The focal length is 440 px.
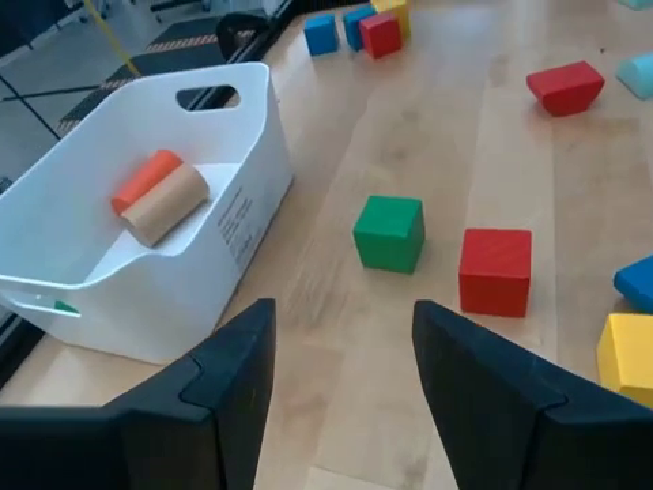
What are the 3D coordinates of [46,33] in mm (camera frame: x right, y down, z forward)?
(-3070, -2324, 4668)

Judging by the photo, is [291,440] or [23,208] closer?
[291,440]

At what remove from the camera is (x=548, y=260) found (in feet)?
0.755

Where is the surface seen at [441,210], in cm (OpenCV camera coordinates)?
(7.0, -2.1, 27.4)

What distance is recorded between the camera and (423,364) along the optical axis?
0.330 ft

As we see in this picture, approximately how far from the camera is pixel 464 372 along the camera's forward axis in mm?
81

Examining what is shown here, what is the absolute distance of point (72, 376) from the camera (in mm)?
254

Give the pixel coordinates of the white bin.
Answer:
[146,245]

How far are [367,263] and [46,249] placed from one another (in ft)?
0.690

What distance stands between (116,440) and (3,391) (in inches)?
11.83

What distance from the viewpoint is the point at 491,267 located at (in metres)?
0.199

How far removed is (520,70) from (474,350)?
349 millimetres

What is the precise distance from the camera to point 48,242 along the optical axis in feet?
0.926

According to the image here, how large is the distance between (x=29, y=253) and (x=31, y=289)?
0.093 metres

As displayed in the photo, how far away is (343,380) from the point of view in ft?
0.695

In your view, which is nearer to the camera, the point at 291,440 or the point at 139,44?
the point at 291,440

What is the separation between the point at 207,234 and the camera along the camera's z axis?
233mm

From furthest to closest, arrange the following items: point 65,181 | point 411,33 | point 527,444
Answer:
point 411,33 → point 65,181 → point 527,444
